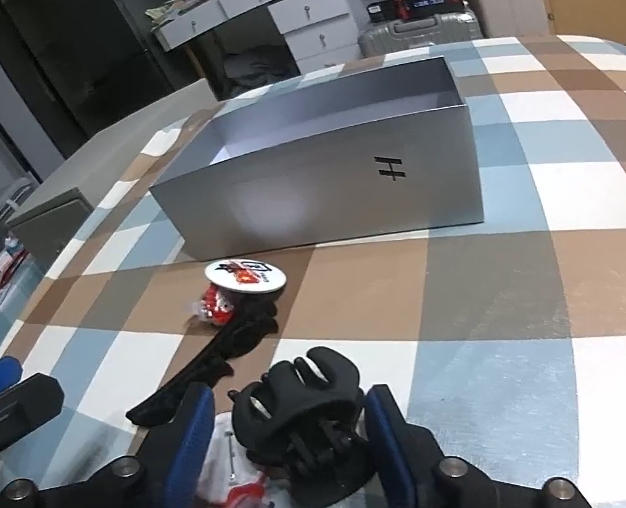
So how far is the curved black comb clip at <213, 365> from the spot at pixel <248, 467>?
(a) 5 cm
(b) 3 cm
a
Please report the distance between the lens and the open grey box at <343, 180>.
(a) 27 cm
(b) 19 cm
b
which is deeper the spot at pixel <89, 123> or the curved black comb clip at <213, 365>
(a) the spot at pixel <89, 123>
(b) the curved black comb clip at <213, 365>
a
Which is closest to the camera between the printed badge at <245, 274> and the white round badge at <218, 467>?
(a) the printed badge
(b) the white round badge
b
